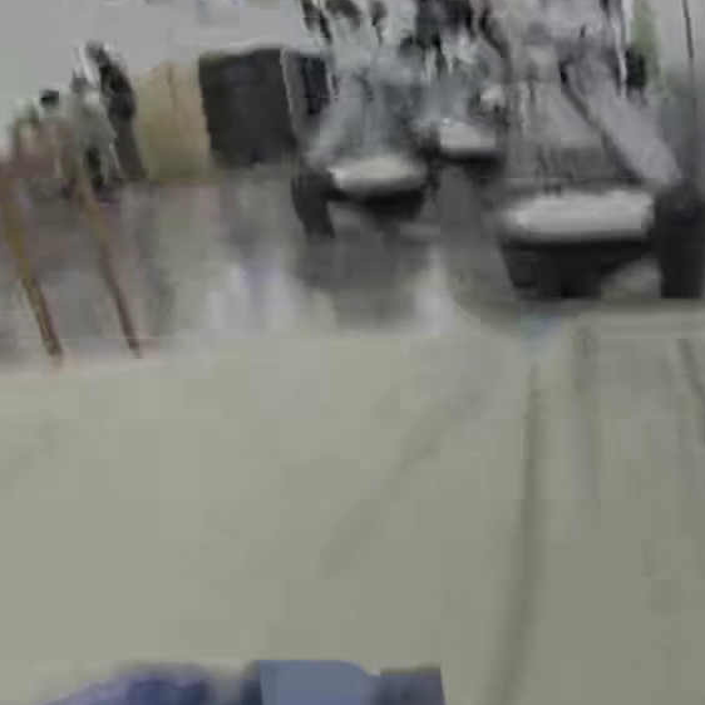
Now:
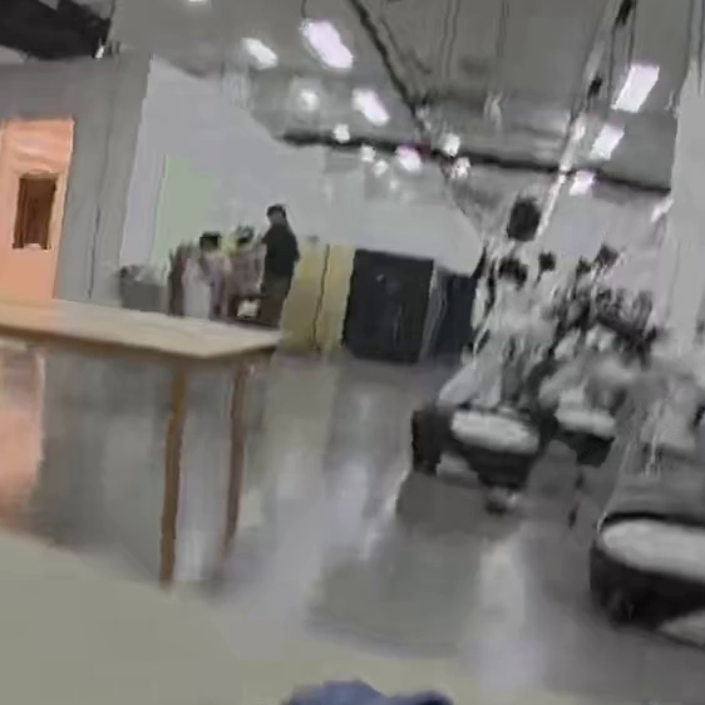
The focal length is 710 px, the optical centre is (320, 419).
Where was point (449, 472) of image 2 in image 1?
[345, 227]
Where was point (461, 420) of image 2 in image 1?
[339, 171]
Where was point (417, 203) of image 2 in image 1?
[251, 7]
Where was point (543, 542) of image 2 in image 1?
[459, 264]
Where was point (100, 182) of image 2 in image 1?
out of view
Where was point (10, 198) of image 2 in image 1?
out of view
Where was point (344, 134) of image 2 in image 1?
out of view
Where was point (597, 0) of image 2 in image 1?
out of view
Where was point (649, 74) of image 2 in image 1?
out of view
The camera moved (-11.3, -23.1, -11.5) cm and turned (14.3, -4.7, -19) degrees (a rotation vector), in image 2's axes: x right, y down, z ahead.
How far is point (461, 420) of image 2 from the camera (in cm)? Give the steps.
Match in image 1: (339, 171)
Lens distortion: too large to triangulate
Estimated depth ≈ 369.7 cm
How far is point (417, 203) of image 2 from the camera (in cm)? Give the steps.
Match in image 1: (251, 7)
Lens distortion: too large to triangulate
Estimated depth ≈ 795.1 cm
